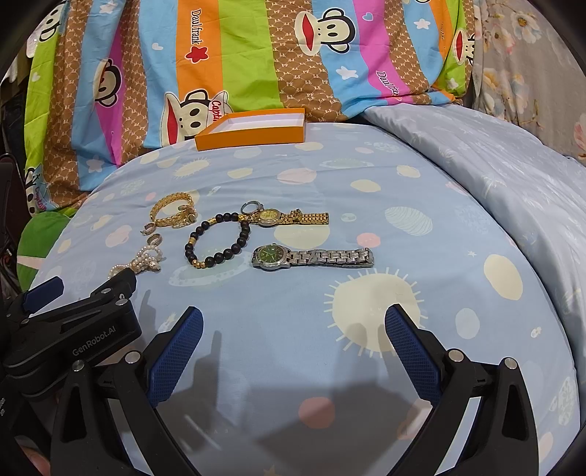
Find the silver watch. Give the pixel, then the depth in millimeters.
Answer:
(311,256), 171 millimeters

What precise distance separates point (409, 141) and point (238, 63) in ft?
1.617

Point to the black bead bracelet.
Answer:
(218, 240)

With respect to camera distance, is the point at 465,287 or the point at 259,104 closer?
the point at 465,287

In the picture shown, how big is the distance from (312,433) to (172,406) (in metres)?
0.083

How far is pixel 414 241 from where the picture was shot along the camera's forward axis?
0.587 feet

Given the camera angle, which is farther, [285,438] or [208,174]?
[208,174]

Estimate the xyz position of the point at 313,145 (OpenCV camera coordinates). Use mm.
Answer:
(32, -170, 355)

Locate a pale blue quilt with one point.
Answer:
(494, 164)

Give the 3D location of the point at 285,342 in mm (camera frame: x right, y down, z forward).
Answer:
(-6, 57, 128)

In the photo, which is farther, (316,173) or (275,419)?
(316,173)

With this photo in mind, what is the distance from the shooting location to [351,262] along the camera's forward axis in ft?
0.536

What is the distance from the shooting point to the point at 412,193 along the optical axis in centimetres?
23.5

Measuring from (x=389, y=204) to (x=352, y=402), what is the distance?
18.9 cm

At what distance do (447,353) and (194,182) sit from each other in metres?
0.325

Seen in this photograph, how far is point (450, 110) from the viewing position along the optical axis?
1.785 ft

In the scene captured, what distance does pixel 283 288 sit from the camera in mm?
156

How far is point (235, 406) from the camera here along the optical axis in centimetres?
10.0

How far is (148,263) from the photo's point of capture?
173 mm

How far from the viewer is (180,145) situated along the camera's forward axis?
1.425 ft
